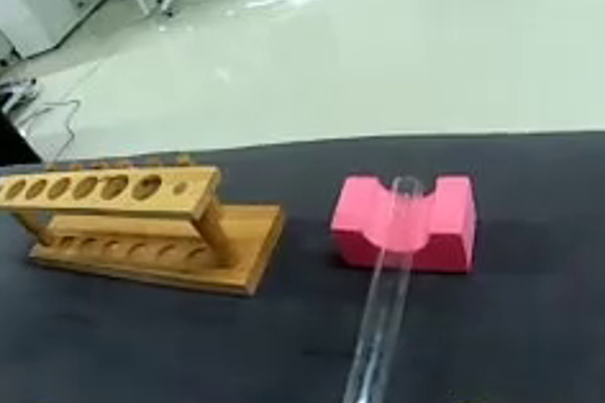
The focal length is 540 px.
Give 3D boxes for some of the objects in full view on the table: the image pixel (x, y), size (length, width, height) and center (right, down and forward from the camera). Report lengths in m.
pink test tube holder: [439, 232], [0.082, 0.042, 0.039], [0.064, 0.015, 0.324] m

